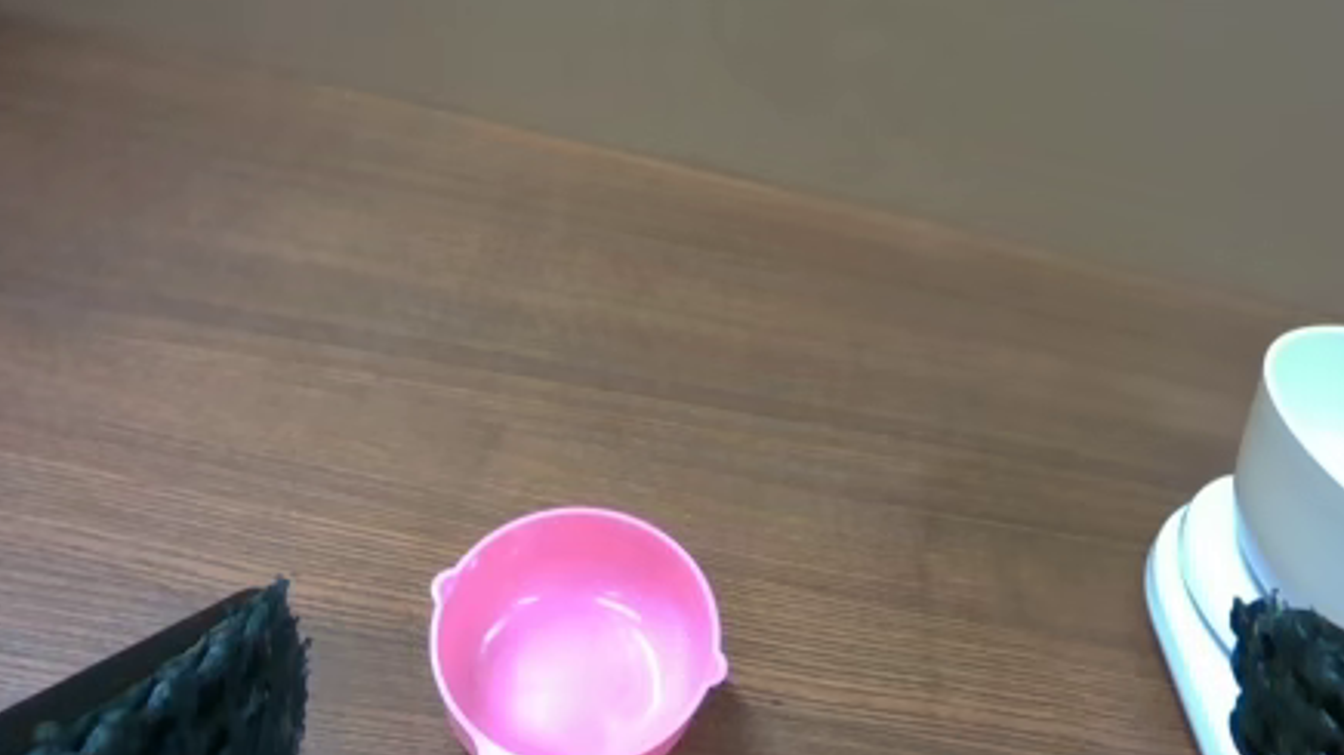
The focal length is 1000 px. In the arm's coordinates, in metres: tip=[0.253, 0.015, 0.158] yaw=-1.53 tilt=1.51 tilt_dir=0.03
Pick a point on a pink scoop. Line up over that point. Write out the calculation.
Pink scoop: pixel (574, 639)
Spot straight below the gripper: below the picture
Gap right in the picture ≈ -0.026 m
Gap up in the picture ≈ 0.136 m
Picture right, in the arm's axes = (cos(yaw), sin(yaw)) = (cos(-1.53), sin(-1.53)) = (0.041, -0.999)
Picture up, in the arm's axes = (-sin(yaw), cos(yaw)) = (0.999, 0.041)
Move = gap right × picture right + gap up × picture up = -0.026 × (0.041, -0.999) + 0.136 × (0.999, 0.041) = (0.135, 0.032) m
New position = tip + move = (0.253, 0.015) + (0.135, 0.032) = (0.388, 0.047) m
Distance to move = √(0.135² + 0.032²) = 0.139 m
Lined up before moving (within 0.02 m)? 0.139 ≥ 0.02, so no
